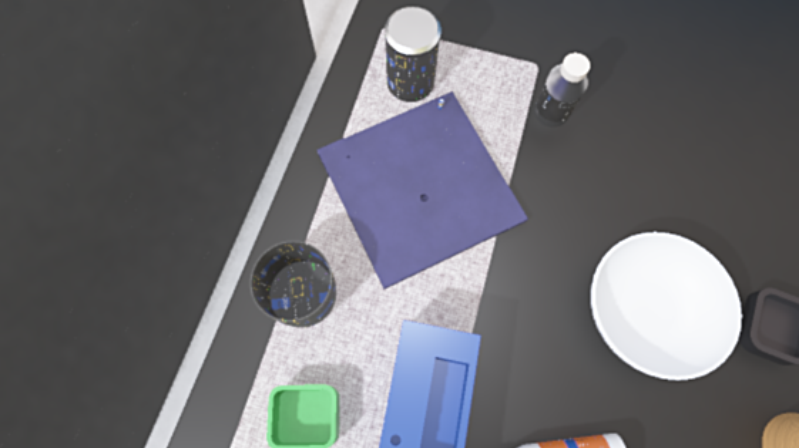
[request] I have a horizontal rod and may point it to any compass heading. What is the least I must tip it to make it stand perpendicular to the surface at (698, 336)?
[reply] 50 degrees
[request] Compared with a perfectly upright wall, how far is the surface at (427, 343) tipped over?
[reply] 90 degrees
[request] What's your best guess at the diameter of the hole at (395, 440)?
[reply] 11 mm
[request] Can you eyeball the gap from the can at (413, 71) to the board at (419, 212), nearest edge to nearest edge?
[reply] 9 mm
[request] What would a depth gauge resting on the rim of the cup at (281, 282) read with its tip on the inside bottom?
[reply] 78 mm
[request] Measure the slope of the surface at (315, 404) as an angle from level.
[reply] 0 degrees
